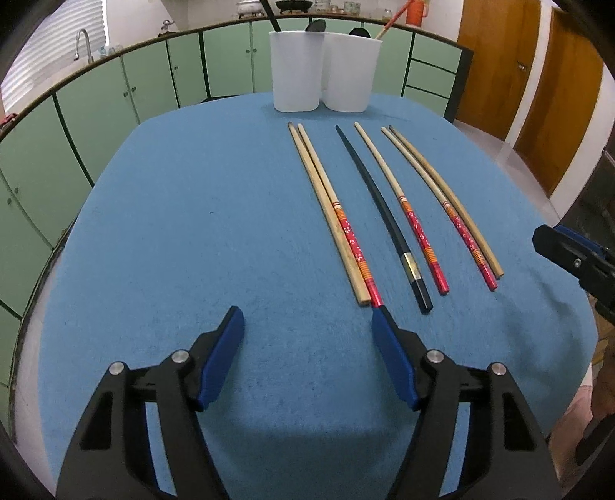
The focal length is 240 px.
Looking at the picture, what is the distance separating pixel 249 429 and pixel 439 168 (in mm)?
288

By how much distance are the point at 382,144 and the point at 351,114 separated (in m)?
0.095

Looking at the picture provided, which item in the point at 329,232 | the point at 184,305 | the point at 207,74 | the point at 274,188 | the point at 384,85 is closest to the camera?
the point at 184,305

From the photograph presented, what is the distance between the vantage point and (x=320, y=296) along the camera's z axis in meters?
0.134

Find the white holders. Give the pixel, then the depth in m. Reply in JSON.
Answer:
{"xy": [324, 71], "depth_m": 0.254}

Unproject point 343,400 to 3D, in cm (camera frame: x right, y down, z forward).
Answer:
(1.7, 7.3, 9.9)

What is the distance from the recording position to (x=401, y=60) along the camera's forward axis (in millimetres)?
1189

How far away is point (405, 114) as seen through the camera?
325 millimetres

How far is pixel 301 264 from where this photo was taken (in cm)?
14.6

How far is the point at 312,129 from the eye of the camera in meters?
0.260

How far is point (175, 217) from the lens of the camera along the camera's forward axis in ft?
0.554

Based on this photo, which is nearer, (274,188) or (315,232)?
(315,232)

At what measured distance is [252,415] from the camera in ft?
0.304

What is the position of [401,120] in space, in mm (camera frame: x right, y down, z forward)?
(141, -201, 302)

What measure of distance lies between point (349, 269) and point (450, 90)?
6.457 feet

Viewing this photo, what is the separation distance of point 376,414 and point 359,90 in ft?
1.194

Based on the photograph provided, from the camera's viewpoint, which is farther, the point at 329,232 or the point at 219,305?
the point at 329,232

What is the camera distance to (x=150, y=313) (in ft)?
0.397
